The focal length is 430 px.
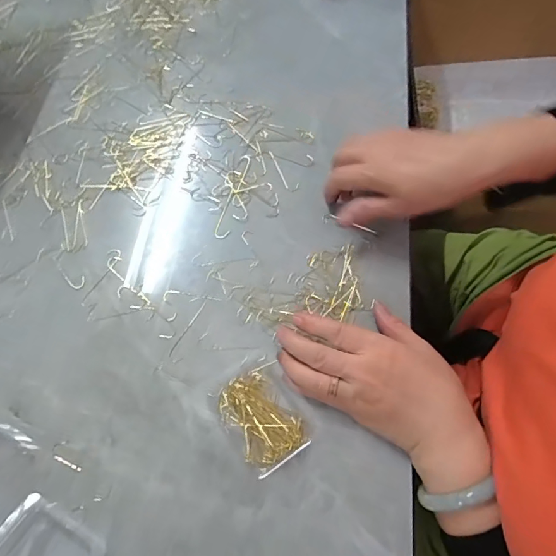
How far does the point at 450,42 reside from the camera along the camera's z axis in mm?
799

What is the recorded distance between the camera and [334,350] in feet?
1.086

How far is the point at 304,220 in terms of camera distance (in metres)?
0.436

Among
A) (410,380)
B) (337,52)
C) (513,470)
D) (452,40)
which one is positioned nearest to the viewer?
(513,470)

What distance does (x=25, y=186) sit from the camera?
46.9 cm

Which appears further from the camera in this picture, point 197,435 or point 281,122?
point 281,122

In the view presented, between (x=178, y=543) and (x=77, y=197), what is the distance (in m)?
0.345

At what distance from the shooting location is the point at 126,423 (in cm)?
35.5

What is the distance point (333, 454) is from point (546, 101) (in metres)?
0.853

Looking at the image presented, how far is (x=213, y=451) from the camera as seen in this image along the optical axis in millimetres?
341

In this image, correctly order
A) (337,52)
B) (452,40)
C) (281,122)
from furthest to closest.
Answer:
(452,40) > (337,52) > (281,122)

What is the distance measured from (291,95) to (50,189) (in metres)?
0.292

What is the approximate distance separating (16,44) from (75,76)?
123 millimetres

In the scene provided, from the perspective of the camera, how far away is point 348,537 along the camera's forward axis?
316 millimetres

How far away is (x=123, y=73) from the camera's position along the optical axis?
0.540 metres

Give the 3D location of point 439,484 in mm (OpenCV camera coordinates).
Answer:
(115, 148, 305)

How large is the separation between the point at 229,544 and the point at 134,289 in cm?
23.1

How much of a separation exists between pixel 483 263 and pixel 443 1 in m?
0.487

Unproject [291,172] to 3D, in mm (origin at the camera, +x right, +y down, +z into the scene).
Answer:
(15, -115, 463)

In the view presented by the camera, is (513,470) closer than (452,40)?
Yes

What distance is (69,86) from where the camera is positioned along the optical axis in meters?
0.532

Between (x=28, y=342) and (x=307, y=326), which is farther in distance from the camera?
(x=28, y=342)

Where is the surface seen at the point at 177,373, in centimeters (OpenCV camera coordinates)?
(-8.8, 8.3, 37.2)
